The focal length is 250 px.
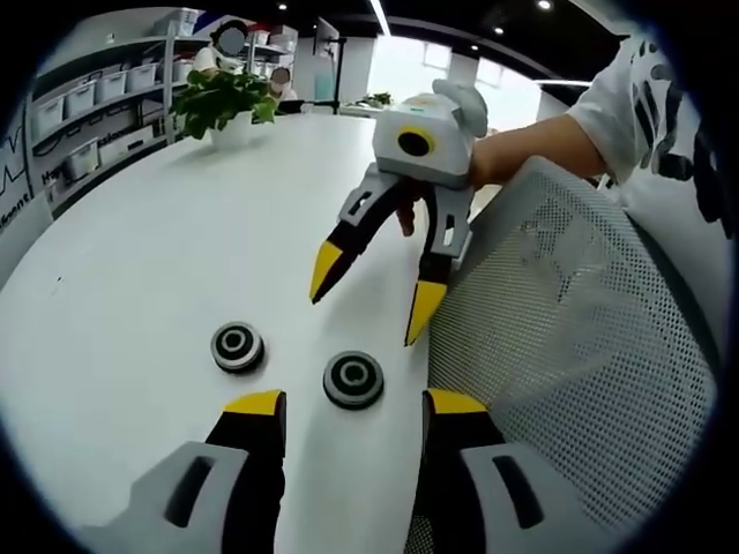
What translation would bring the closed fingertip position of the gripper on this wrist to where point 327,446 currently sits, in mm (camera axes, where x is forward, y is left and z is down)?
(21, 28, 53)

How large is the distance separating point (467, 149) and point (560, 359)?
16.8 centimetres

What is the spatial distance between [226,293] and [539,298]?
28.9 centimetres

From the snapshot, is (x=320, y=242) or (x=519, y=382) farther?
(x=320, y=242)

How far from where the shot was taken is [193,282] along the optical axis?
8.71 inches

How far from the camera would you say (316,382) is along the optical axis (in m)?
0.17

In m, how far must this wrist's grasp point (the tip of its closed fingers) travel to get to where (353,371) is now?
0.05

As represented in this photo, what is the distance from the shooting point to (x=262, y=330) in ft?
0.64

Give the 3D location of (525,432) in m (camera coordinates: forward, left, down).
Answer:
(0.133, -0.127, 0.119)

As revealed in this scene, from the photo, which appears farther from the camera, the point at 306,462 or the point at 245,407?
the point at 306,462

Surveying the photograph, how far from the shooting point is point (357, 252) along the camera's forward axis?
0.20 metres

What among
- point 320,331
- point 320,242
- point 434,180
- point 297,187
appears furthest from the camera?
point 297,187

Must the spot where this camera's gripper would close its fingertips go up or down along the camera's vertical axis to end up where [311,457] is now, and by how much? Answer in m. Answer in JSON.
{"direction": "down", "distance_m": 0.058}

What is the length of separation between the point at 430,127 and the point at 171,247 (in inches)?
13.17

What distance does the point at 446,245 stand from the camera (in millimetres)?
170

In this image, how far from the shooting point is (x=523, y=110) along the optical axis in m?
3.36

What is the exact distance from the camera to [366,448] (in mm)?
139

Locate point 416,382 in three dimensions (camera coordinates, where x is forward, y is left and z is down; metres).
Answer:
(0.181, -0.042, 0.082)

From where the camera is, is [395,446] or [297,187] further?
[297,187]

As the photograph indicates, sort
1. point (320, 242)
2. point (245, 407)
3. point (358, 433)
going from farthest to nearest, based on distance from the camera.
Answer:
point (320, 242) > point (358, 433) > point (245, 407)

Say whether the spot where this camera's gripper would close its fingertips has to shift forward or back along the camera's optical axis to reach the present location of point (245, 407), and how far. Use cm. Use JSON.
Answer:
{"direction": "back", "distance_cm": 3.3}

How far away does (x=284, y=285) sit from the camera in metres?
0.24

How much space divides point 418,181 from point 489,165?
0.09 m

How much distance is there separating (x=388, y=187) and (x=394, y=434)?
191mm

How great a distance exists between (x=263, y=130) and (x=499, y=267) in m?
1.09

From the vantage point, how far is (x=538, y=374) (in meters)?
0.14

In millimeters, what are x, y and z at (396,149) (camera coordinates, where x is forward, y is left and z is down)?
(159, -24, -95)
